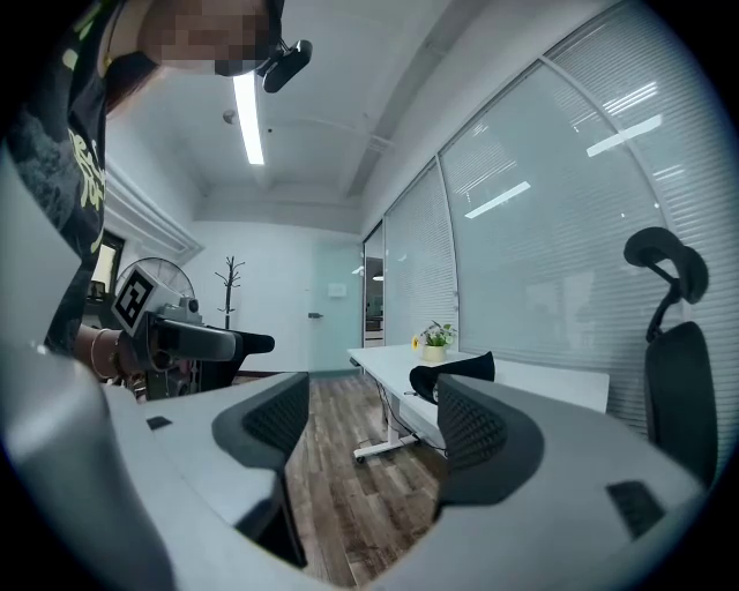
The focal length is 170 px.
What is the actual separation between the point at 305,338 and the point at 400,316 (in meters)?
1.612

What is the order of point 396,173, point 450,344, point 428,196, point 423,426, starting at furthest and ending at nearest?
point 396,173 > point 428,196 > point 423,426 > point 450,344

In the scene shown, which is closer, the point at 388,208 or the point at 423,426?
the point at 423,426

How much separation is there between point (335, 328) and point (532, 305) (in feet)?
8.345

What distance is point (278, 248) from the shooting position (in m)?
2.600

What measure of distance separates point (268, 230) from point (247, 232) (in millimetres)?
356

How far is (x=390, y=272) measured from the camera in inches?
78.94

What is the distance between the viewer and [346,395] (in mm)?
1965

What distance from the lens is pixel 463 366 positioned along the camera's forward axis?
0.512 metres

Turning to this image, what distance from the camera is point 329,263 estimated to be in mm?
2867

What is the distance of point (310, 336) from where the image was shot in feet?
8.403

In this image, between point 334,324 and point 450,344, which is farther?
point 334,324

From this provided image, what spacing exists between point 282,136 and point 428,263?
268.4 centimetres

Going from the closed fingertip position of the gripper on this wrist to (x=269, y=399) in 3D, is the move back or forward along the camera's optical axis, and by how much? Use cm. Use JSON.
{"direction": "back", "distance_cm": 5.0}

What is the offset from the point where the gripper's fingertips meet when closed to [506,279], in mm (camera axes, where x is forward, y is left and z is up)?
(650, -697, 96)

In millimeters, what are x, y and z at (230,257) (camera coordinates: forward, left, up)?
(2292, 2246, 483)

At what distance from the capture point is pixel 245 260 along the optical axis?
237.6 centimetres

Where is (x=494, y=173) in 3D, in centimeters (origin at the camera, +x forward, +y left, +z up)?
(77.3, -71.9, 66.9)

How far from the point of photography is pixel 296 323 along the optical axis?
2.515 m

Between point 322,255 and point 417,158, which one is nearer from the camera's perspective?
point 417,158

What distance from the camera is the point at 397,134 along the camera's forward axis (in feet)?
6.224

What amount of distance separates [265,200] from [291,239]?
0.952m

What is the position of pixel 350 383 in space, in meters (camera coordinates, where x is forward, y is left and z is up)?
(2.353, 0.310, -1.409)

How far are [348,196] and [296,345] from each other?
290.5cm

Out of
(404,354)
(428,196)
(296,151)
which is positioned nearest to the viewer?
(404,354)

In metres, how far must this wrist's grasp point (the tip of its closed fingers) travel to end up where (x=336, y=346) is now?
2.777

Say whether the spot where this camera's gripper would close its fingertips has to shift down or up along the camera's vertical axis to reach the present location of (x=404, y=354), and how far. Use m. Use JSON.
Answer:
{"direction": "down", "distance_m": 0.348}
